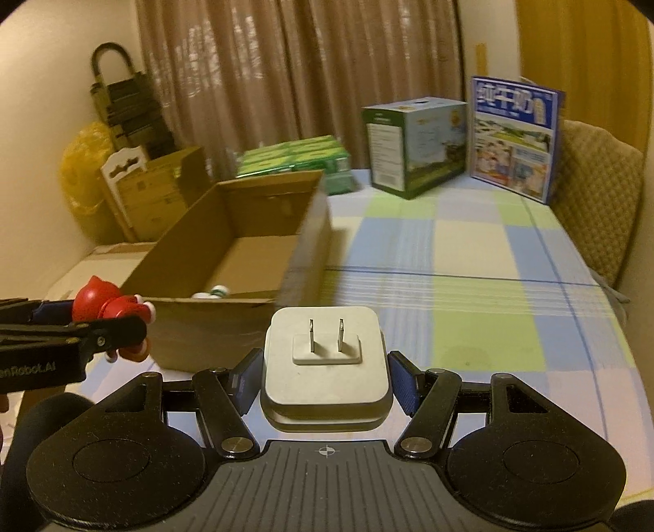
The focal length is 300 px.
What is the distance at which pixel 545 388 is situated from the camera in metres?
0.272

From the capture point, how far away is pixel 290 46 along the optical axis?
3.943ft

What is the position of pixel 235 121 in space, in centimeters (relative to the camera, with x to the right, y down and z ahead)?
(-55.2, -97.1, 159.4)

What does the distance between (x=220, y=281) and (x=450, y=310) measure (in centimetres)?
37.4

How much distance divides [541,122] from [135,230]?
1.664 metres

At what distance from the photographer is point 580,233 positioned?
66.6 centimetres

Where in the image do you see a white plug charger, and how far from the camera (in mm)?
(325, 368), 117 mm

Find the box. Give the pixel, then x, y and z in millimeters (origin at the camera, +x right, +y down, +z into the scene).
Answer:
[228, 327], at (-95, 43, 282)

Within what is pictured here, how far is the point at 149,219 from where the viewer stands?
1251 millimetres

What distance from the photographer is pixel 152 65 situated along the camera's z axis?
1.407m

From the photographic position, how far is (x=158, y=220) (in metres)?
1.253

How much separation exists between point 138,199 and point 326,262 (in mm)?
1169

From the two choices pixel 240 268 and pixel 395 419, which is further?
pixel 240 268

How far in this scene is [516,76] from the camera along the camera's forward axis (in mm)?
551

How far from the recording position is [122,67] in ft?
4.244

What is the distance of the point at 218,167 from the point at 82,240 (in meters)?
0.989

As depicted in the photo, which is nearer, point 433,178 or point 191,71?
point 433,178

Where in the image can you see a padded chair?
(596,196)

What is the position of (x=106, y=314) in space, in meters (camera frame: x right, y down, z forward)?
(-0.138, 0.019, 0.155)

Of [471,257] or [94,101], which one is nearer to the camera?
[471,257]

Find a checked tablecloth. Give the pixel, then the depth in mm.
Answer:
[470, 294], 410 mm
